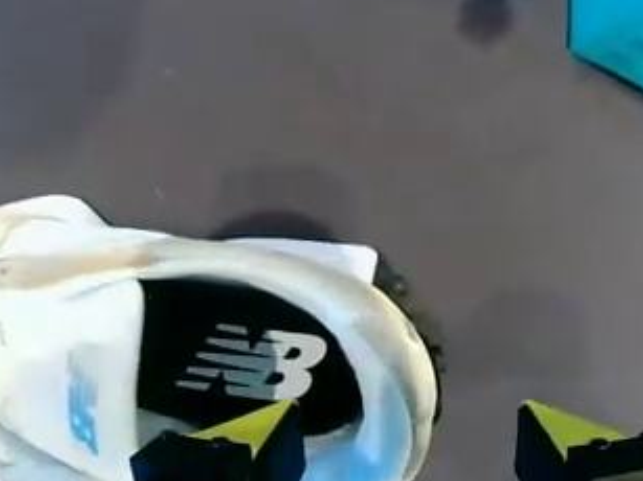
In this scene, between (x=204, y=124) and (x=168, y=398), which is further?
(x=204, y=124)

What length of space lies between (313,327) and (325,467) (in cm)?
6.1

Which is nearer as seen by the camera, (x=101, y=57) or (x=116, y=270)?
(x=116, y=270)

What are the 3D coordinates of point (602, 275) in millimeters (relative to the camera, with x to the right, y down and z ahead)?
(163, 21, 220)

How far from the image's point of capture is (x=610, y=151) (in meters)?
0.220

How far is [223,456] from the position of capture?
77 mm

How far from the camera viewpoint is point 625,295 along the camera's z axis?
0.727ft

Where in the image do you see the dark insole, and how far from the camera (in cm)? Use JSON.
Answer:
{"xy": [227, 360], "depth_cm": 16.7}

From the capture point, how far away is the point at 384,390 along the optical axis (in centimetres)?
10.2

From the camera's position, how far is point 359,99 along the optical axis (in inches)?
8.29

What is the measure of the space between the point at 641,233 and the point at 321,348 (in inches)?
8.30

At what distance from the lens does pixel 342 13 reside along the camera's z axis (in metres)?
0.209

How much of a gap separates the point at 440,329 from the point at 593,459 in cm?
14.8

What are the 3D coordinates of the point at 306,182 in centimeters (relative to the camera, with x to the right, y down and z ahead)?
(-0.7, -2.7, 20.9)

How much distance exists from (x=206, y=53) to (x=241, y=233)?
9.3 centimetres

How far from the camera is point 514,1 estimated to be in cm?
21.6

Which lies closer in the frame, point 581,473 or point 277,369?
point 581,473

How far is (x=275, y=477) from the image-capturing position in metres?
0.088
